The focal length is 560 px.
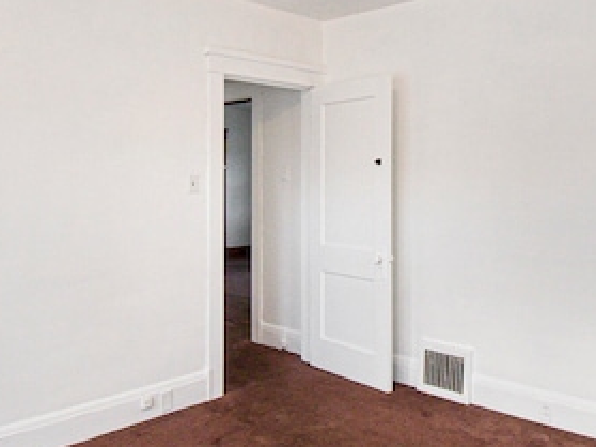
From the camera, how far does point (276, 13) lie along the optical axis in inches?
161

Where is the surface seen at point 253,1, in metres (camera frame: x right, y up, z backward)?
(-0.28, 1.56, -3.92)

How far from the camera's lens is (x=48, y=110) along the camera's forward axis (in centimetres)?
322

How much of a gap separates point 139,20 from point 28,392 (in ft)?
6.96

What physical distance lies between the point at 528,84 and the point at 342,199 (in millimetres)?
1573

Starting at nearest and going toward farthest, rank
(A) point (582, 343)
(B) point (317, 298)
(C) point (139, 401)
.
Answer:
1. (A) point (582, 343)
2. (C) point (139, 401)
3. (B) point (317, 298)

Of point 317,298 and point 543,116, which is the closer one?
point 543,116

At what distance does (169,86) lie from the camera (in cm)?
361

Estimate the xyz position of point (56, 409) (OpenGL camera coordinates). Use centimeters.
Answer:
(-122, -97, -335)

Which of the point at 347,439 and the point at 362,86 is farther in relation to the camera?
the point at 362,86

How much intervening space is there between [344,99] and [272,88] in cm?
103

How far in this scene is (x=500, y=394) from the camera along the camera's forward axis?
3.39 m

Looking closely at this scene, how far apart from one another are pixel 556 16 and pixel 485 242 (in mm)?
1428

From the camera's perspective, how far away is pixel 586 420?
298 cm

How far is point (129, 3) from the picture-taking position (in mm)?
3438

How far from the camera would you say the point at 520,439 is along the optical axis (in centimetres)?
303

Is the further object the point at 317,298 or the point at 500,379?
the point at 317,298

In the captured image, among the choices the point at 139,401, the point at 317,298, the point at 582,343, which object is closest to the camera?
the point at 582,343

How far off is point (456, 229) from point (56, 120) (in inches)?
95.0

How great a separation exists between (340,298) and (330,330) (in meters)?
0.28

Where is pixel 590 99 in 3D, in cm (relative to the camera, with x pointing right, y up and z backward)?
(163, 69, -284)

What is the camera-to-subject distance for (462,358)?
142 inches

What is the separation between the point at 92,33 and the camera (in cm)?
333
